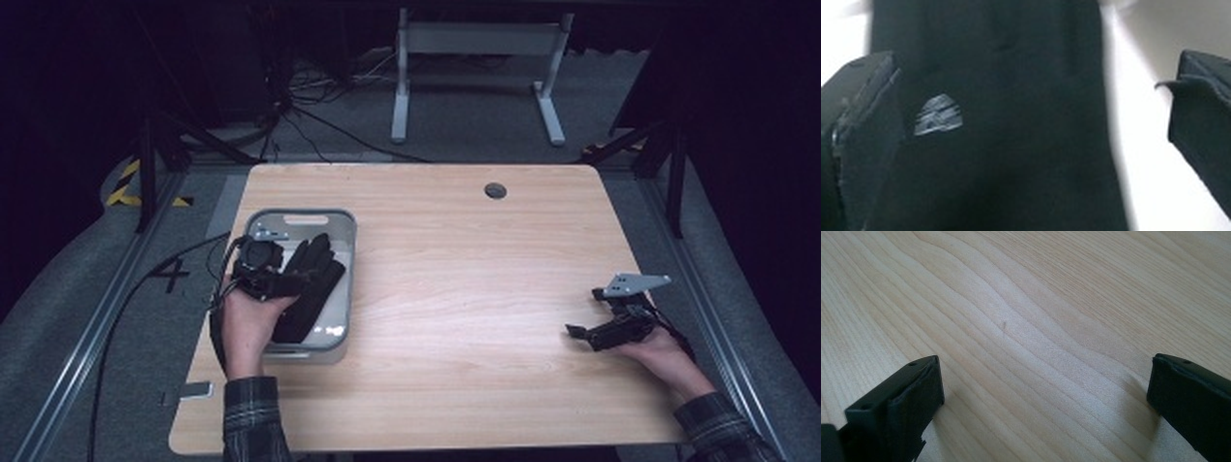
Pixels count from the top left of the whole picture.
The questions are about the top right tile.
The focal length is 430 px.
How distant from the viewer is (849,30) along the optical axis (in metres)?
0.222

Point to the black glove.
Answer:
(1002, 145)

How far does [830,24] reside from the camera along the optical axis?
221 millimetres

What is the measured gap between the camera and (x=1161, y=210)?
205 mm

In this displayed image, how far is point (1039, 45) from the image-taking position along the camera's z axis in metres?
0.224

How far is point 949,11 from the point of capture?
0.732 feet

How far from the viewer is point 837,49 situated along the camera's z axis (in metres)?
0.217
